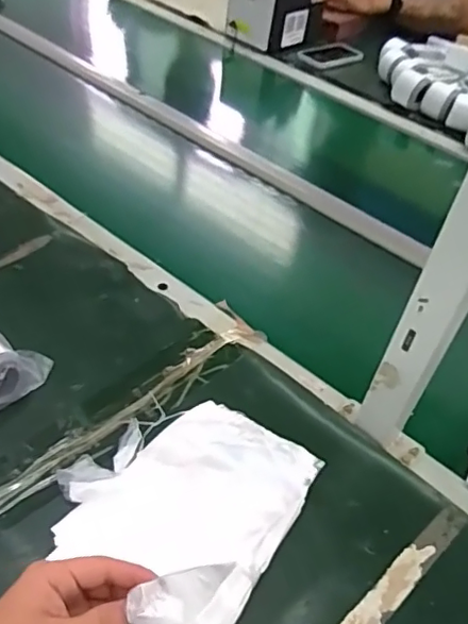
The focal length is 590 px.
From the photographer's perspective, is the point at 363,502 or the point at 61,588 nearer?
the point at 61,588

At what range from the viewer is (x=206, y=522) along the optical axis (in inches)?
18.43

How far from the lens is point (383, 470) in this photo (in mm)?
594

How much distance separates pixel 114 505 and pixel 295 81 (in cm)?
119.9

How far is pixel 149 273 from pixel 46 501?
0.370 metres

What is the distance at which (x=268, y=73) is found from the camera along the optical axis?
147.7cm

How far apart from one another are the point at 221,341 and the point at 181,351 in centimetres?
5.1

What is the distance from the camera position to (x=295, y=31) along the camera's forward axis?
147.6 cm

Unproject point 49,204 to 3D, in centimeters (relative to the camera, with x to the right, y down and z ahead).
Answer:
(-27.0, -14.3, 90.0)

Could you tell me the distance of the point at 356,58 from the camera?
144.0 cm

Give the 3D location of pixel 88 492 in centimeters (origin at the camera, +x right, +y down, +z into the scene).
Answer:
(-12.6, 15.8, 48.4)

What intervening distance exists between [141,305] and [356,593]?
1.395 feet

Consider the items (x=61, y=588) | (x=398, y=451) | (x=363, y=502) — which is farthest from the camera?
(x=398, y=451)

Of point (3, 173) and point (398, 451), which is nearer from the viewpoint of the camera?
point (398, 451)

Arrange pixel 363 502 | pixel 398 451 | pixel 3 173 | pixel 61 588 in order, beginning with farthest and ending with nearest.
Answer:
pixel 3 173, pixel 398 451, pixel 363 502, pixel 61 588

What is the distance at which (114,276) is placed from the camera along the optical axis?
776 millimetres

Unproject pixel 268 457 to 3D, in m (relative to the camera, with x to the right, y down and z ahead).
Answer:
(0.032, 0.143, 0.553)

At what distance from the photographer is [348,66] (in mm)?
1435

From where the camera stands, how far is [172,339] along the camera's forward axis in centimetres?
71.8

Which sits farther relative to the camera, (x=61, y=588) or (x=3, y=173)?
(x=3, y=173)

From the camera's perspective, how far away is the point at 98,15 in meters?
1.981

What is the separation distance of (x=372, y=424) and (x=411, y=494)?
0.080m

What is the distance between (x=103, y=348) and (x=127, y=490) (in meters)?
0.242
